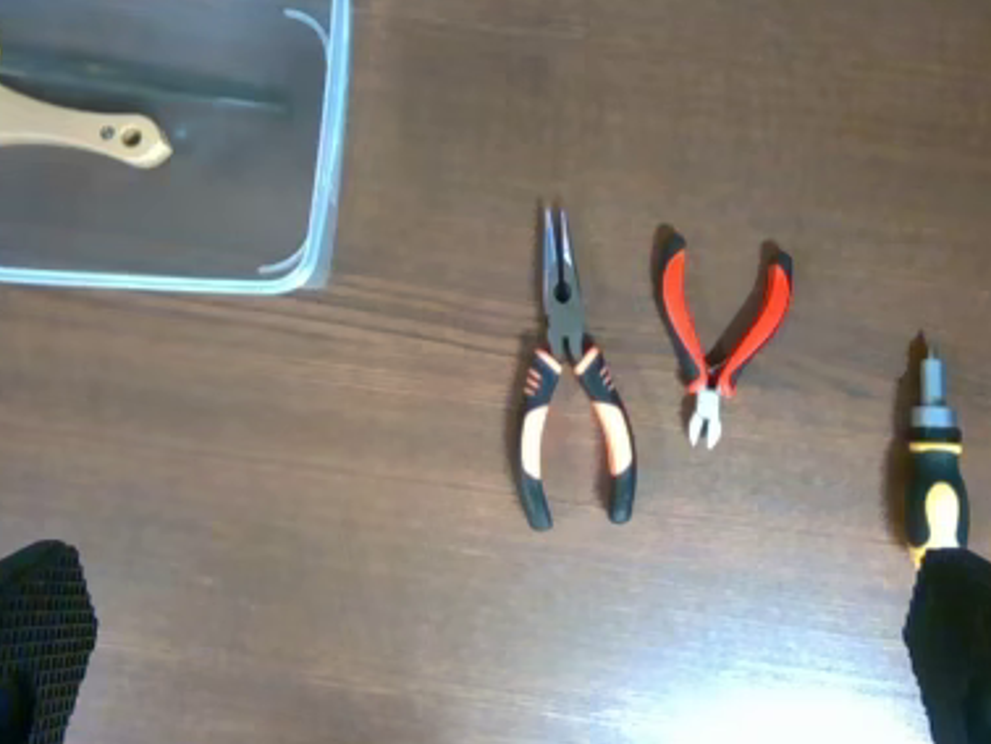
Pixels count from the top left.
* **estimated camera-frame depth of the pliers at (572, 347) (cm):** 44.4
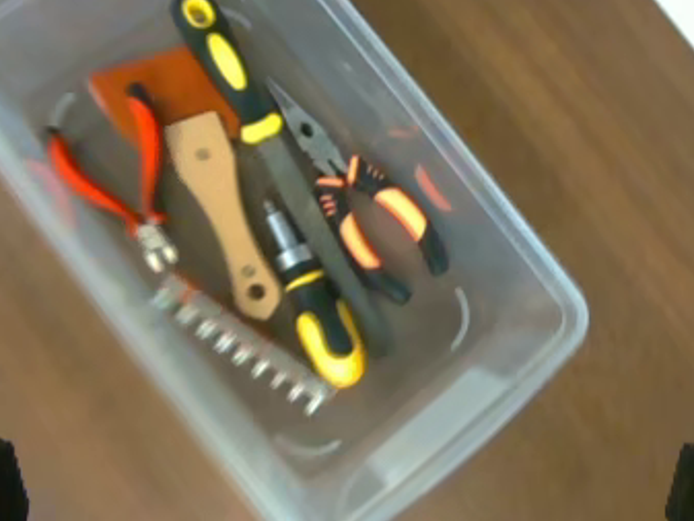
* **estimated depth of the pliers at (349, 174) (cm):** 41.7
